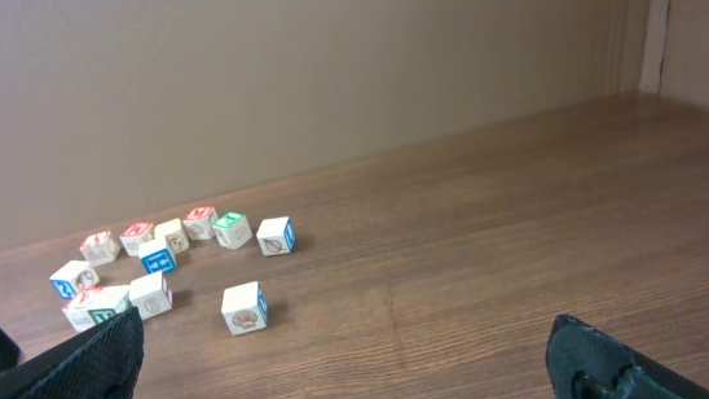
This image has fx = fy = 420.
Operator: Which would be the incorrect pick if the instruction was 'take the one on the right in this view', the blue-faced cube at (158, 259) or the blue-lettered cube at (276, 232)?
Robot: The blue-faced cube
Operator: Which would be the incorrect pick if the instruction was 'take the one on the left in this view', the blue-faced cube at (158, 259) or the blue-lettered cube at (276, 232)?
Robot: The blue-lettered cube
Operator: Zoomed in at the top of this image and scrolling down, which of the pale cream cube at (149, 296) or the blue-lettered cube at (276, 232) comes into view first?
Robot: The blue-lettered cube
